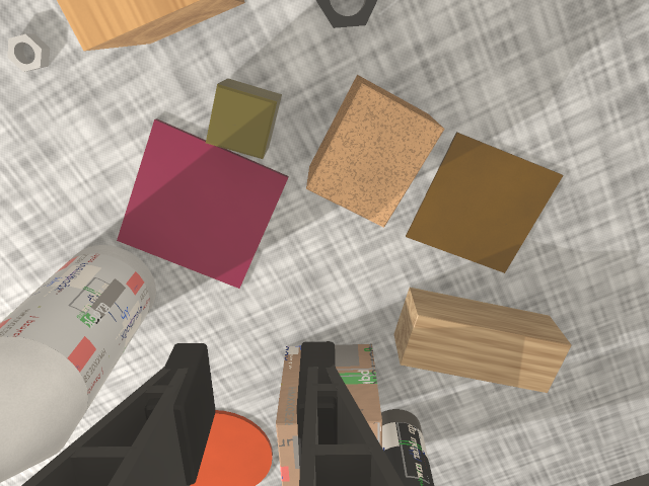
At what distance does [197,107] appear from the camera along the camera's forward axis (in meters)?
0.32

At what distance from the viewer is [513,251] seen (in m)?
0.36

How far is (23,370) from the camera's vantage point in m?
0.24

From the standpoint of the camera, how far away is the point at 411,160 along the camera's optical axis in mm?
280

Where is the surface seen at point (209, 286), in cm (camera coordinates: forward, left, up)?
(37.3, 8.6, -3.2)

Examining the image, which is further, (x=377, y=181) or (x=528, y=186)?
(x=528, y=186)

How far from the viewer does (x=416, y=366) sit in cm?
35.2

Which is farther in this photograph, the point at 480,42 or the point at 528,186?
the point at 528,186

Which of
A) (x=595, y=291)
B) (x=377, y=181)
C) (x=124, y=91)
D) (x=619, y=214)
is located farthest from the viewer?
(x=595, y=291)

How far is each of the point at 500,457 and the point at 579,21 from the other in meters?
0.35

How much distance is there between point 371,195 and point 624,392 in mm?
290

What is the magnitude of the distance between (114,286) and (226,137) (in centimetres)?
12.3

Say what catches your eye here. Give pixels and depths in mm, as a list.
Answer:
- box (372,152): 279 mm
- tile (200,205): 343 mm
- coaster (234,453): 434 mm
- bottle (66,349): 263 mm
- cube (242,117): 289 mm
- nut (20,57): 304 mm

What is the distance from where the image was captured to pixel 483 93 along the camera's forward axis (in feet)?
1.03

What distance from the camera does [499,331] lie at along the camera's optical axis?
0.34 metres

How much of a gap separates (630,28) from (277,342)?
0.32m

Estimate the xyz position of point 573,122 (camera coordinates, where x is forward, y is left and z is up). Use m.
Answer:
(0.322, -0.160, 0.078)

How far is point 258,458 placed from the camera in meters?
0.44
